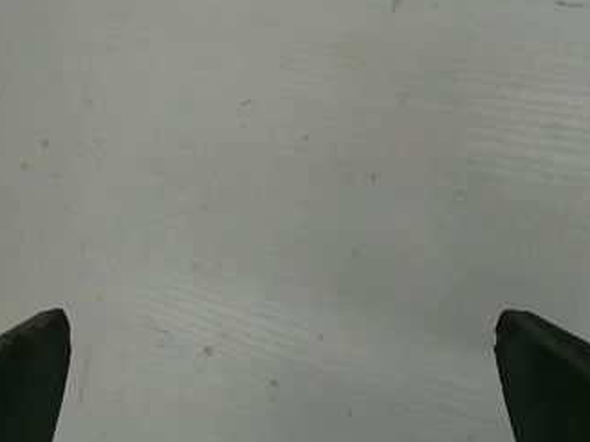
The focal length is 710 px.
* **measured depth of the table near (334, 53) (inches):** 11.0
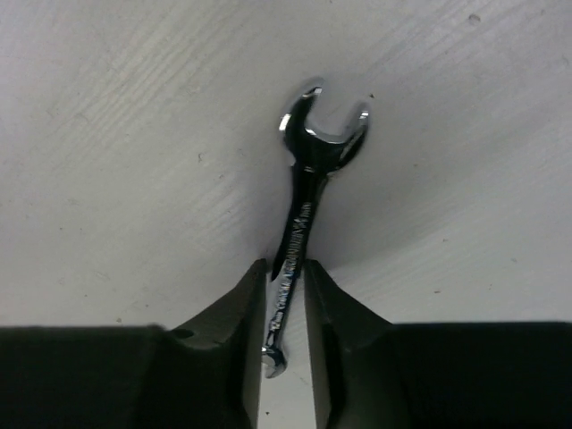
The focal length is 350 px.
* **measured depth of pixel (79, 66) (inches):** 4.1
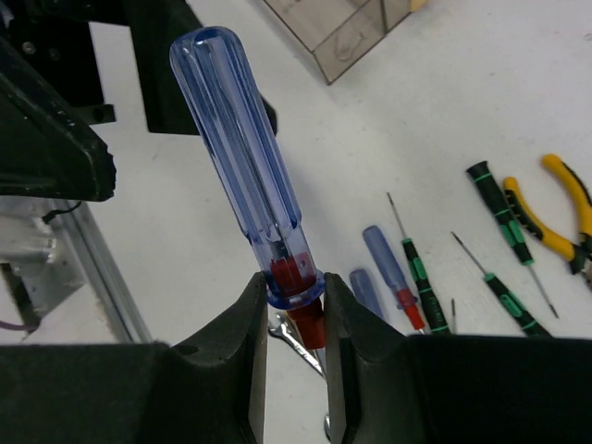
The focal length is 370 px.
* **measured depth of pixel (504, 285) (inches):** 12.2
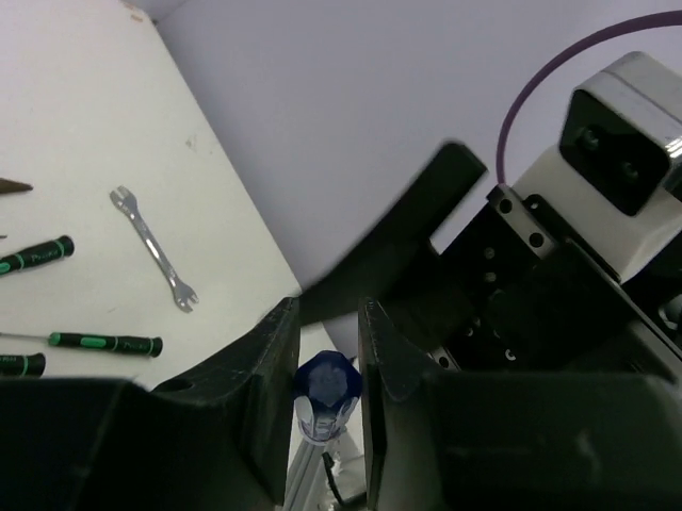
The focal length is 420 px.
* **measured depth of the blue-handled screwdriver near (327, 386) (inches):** 5.1
